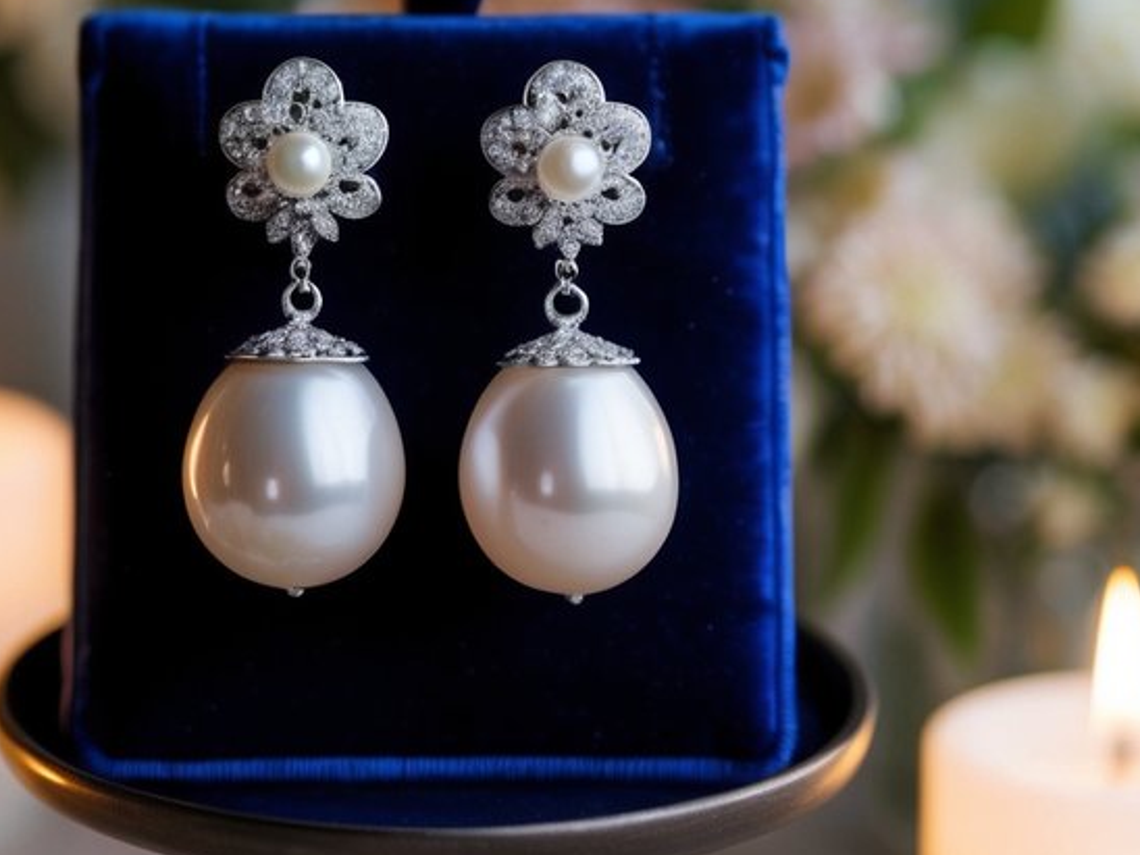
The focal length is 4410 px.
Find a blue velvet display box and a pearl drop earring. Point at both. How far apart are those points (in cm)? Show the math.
Blue velvet display box: at (433, 338), depth ≈ 35.1 cm
Pearl drop earring: at (298, 379), depth ≈ 33.8 cm
Offset in the image plane ≈ 1.1 cm
Depth offset = 35.1 - 33.8 = 1.3 cm
Distance = √(offset in the image plane² + depth offset²) = √(1.1² + 1.3²) = 1.7 cm
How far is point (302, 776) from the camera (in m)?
0.346
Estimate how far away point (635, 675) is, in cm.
34.8
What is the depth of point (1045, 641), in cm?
45.4
